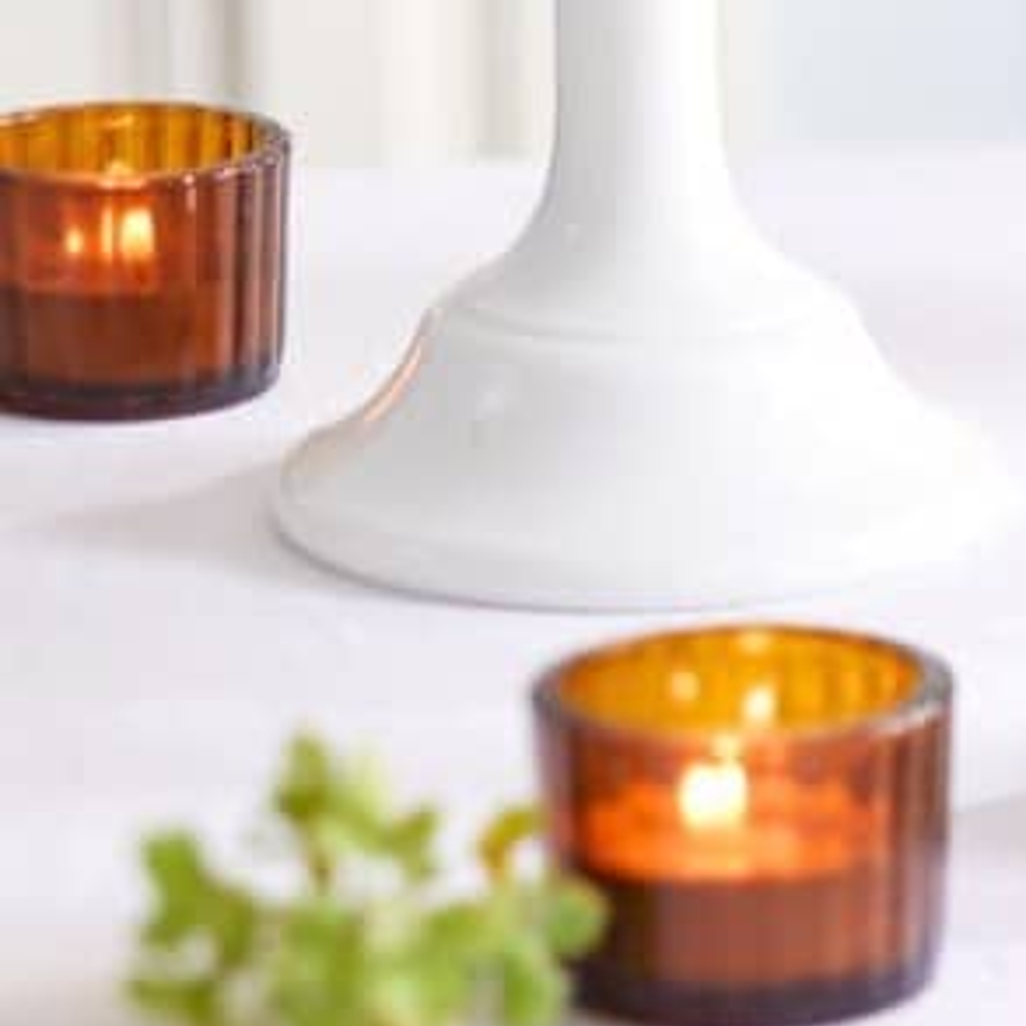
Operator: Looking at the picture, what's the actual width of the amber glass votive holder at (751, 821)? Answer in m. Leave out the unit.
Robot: 0.07
